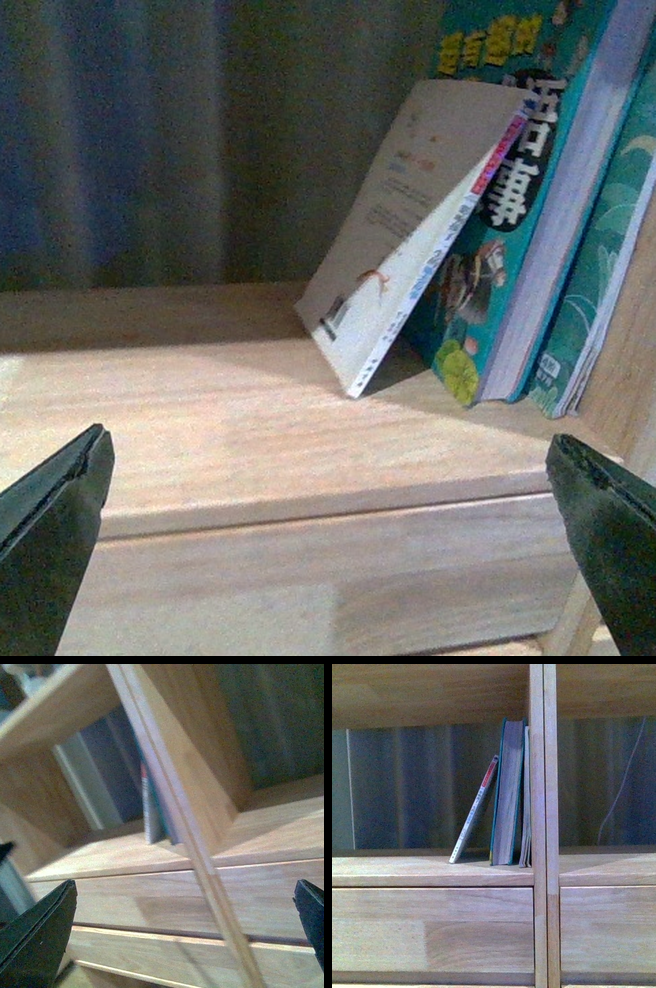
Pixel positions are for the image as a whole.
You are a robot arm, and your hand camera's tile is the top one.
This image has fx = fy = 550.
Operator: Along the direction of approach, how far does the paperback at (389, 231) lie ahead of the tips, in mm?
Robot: 287 millimeters
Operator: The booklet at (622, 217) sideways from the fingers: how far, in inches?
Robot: right 6.9 inches
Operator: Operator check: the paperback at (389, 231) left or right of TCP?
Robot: right
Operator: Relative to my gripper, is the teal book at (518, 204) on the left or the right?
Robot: right
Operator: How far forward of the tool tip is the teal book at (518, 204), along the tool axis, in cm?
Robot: 23.0 centimeters
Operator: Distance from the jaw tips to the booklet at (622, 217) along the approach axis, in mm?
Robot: 206 millimeters
